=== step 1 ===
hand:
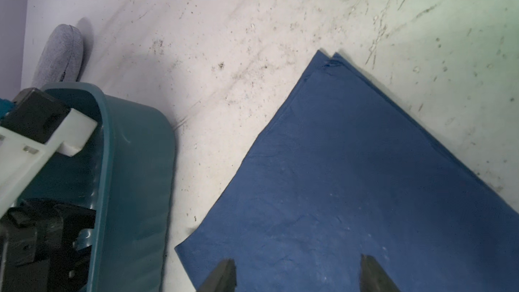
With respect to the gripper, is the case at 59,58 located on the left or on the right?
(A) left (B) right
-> A
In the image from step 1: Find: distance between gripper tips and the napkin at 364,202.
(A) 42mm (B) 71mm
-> B
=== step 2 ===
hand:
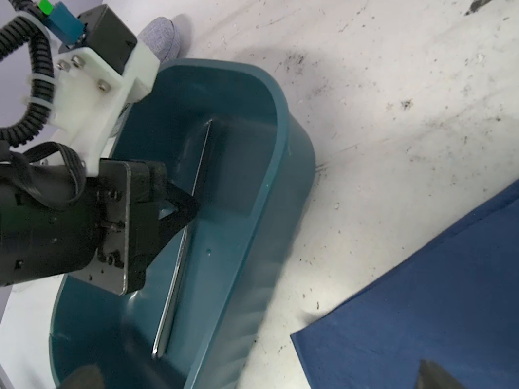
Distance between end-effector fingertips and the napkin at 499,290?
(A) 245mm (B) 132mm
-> B
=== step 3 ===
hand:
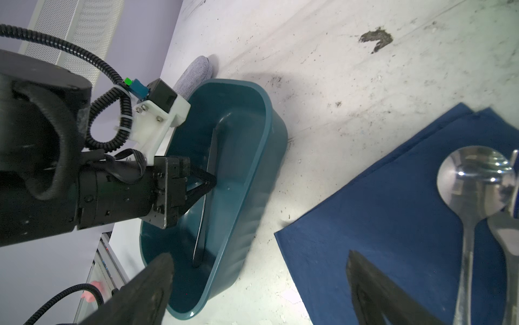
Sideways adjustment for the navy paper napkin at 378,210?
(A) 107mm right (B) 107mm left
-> A
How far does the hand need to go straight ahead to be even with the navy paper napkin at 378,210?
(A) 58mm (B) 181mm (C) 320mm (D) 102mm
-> A
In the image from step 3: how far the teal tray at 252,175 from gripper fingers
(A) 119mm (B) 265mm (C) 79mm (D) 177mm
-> C
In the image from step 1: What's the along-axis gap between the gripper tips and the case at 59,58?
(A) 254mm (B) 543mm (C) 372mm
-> A
